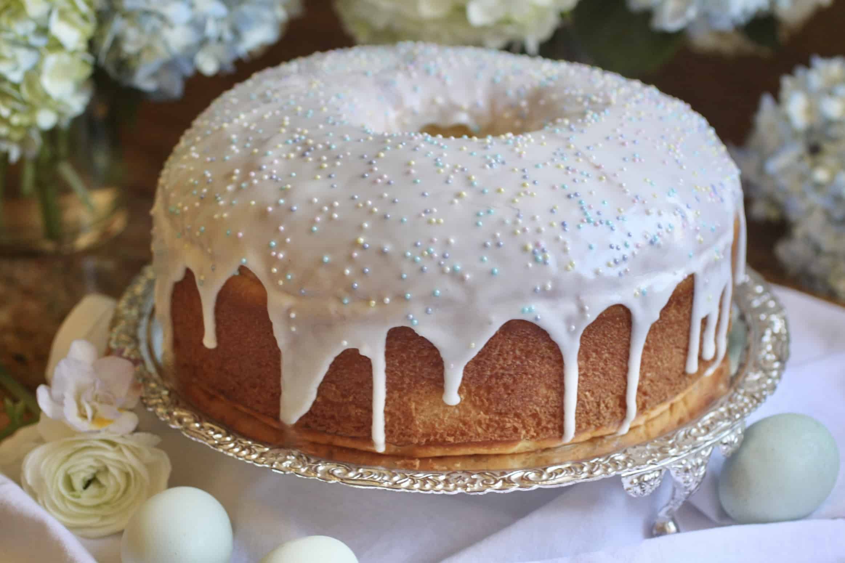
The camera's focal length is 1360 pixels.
(1) What is the Euclidean distance between the surface at (x=521, y=254) and the cake stand foot at pixel (x=682, y=489), in inches? Say it as you would aloud.
Solution: Five inches
(2) Let me know the depth of the light blue egg at pixel (x=779, y=470). Use inches. Say it as you would aloud.
Solution: Twenty-three inches
(3) How far is the surface at (x=521, y=254) from where the picture was taken, in inches? Say it as you would aloud.
Solution: Twenty-one inches
(4) Give me the depth of the silver cake stand. Use inches. Say it as you would aloud.
Solution: Twenty-two inches
(5) I want to know how far the silver cake stand at pixel (x=626, y=465) is from the light blue egg at pixel (x=779, y=470). Use inches. Say it as you would aloud.
Solution: Three inches
(6) How far is the surface at (x=565, y=345) away from the surface at (x=389, y=229), in inches? Say it as you would aloud.
Solution: Three inches
(7) I'm trying to figure out how much farther back the surface at (x=146, y=345) is than the surface at (x=389, y=229). Any idea, in inches? Say it as you would aloud.
Solution: Four inches
(8) What's the z-distance of the cake stand foot from the camera, in inches? Say it as you would aloud.
Solution: Twenty-three inches
